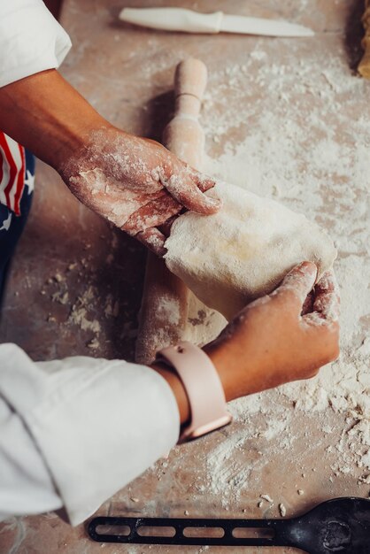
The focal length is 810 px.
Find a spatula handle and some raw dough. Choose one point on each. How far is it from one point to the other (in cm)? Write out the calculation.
Spatula handle: pixel (188, 531), depth ≈ 84.4 cm
Raw dough: pixel (242, 248), depth ≈ 83.8 cm
Gap in the image plane ≈ 30.2 cm
Depth gap = 84.4 - 83.8 = 0.6 cm
Total distance = sqrt(gap in the image plane^2 + depth gap^2) = sqrt(30.2^2 + 0.6^2) = 30.2 cm
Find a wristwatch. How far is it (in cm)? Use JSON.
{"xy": [197, 388], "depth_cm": 70.5}
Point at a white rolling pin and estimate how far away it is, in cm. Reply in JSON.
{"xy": [157, 273], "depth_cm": 91.9}
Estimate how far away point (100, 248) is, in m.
1.013
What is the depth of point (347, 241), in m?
0.956
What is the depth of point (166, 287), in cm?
90.8
